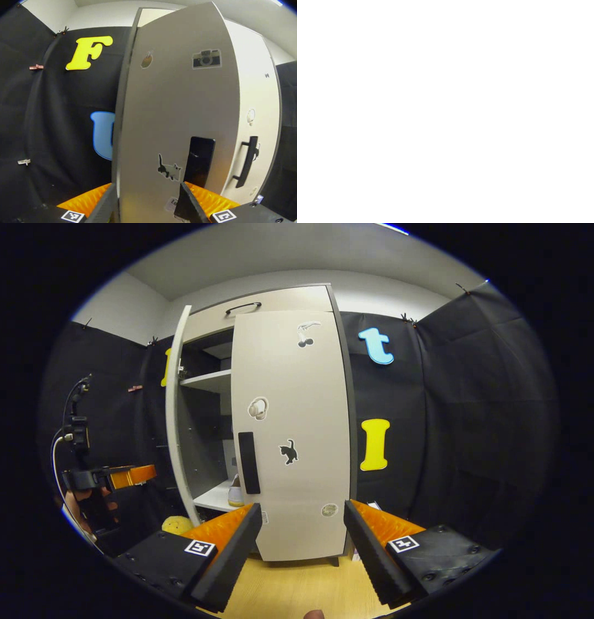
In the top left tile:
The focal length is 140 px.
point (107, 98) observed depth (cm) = 78
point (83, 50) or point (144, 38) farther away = point (83, 50)
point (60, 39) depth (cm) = 75
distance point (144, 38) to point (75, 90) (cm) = 60
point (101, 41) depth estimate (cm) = 80
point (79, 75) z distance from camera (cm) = 75
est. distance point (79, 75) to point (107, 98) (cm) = 27
